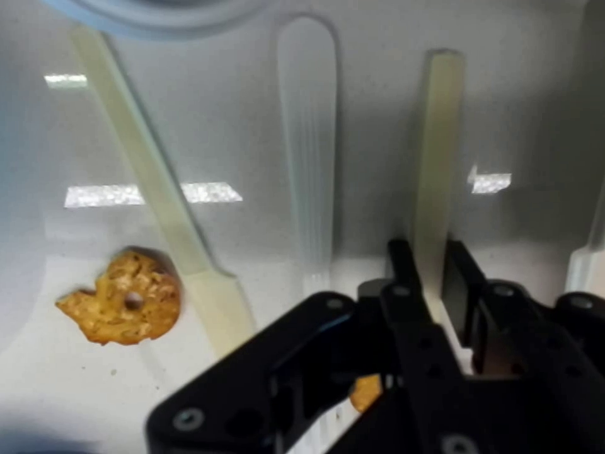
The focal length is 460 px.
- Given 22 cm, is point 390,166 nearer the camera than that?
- yes
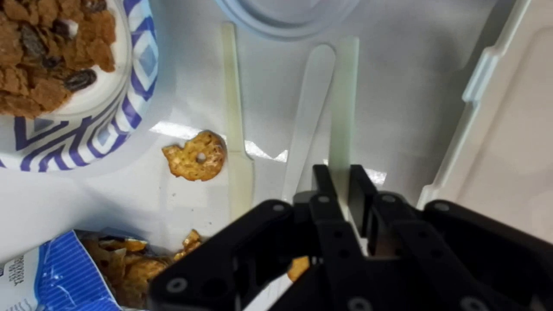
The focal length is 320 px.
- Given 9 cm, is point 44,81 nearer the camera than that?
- no
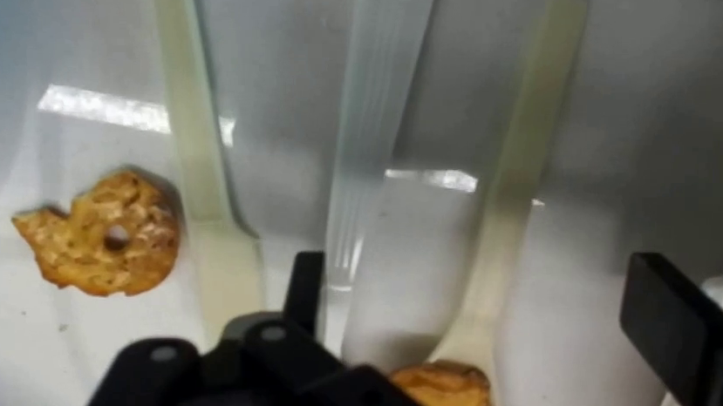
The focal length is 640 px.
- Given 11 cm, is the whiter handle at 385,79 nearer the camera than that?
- no
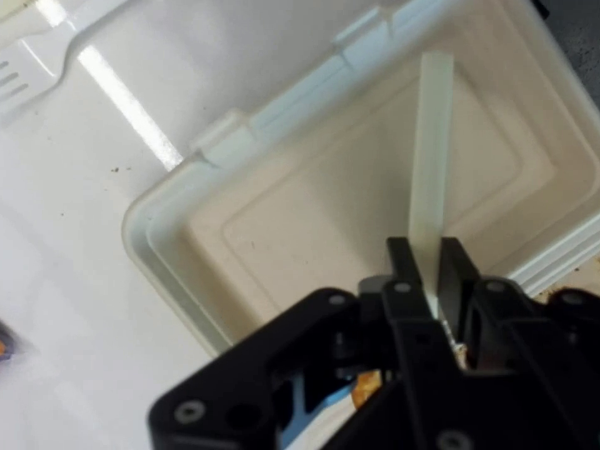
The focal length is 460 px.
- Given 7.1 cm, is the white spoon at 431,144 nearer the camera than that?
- no
